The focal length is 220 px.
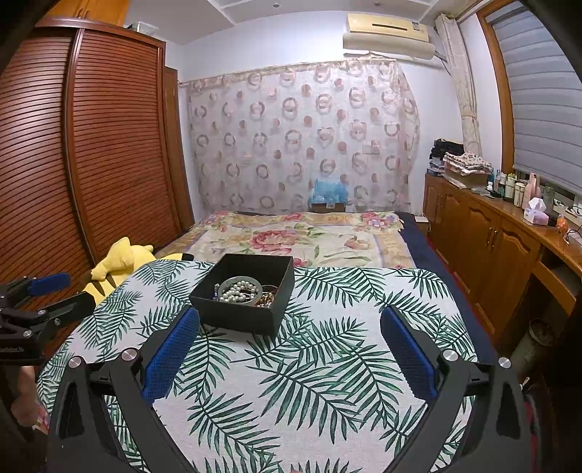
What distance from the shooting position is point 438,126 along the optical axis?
62.24 inches

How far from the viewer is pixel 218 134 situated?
201.1cm

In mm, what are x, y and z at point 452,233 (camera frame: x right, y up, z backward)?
(1264, 95, -1406)

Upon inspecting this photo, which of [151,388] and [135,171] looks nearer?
[151,388]

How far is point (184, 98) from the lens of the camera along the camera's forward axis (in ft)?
6.134

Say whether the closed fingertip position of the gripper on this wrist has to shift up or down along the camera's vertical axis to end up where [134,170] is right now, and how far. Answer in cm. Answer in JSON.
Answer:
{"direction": "up", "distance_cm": 44.8}

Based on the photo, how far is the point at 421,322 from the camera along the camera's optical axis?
0.276m

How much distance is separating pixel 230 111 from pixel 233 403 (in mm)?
2325

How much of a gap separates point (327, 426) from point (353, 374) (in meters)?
0.073

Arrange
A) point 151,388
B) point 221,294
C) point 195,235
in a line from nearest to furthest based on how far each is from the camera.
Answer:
point 151,388
point 221,294
point 195,235

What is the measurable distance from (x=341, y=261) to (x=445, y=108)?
1956 mm

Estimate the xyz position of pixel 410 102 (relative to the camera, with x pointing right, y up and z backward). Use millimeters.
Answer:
(1132, 1342, -1552)

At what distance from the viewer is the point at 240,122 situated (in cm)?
193.2

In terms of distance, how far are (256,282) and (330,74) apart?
210.6 cm

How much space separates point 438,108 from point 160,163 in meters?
2.413

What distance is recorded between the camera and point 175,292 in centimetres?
39.2

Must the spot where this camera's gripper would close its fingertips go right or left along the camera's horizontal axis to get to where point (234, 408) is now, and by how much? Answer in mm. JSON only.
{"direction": "left", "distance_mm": 62}

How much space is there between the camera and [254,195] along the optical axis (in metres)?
2.244

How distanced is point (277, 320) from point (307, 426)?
0.149m

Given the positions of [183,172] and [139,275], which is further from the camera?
[183,172]

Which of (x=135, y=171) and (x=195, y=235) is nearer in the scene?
(x=135, y=171)

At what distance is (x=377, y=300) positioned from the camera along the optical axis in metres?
0.331

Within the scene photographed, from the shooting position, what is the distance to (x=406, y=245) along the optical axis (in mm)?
1066

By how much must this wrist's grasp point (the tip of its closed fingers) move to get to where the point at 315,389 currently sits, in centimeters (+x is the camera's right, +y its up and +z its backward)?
(2.8, -12.5, -8.4)

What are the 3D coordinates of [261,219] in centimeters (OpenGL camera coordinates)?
(-19.3, 17.7, -153.4)

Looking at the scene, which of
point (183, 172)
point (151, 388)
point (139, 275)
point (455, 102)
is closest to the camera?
point (151, 388)

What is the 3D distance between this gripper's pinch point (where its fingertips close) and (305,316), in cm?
20.6
